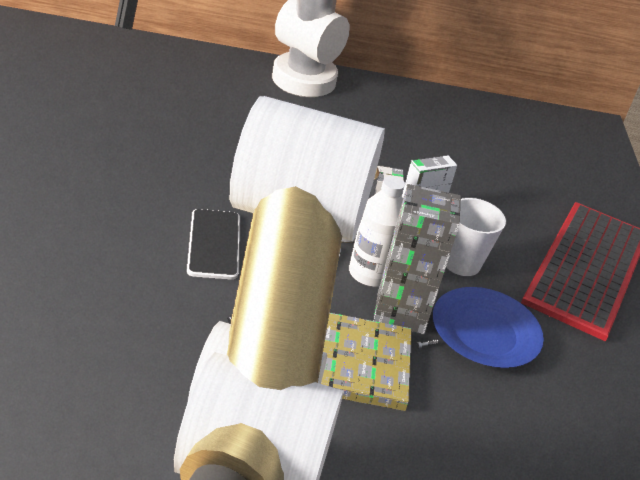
The phone near column 214, row 244 has a depth from the camera of 4.3 feet.
The estimated distance from the spot at column 348, row 159 to the spot at column 223, row 273 is 1.7 feet.
Looking through the camera, the cup near column 474, row 242 is about 4.2 feet away.
Looking at the spot at column 259, row 453 and the keyboard near column 586, row 271, the one further back is the keyboard near column 586, row 271.
The range from the camera to the box near column 417, row 257 is 3.8 feet.
The estimated depth of the spot at column 223, row 273 from the camera is 4.1 feet.
Comparing the spot at column 348, row 159 and the spot at column 374, row 273, the more distant object is the spot at column 374, row 273.
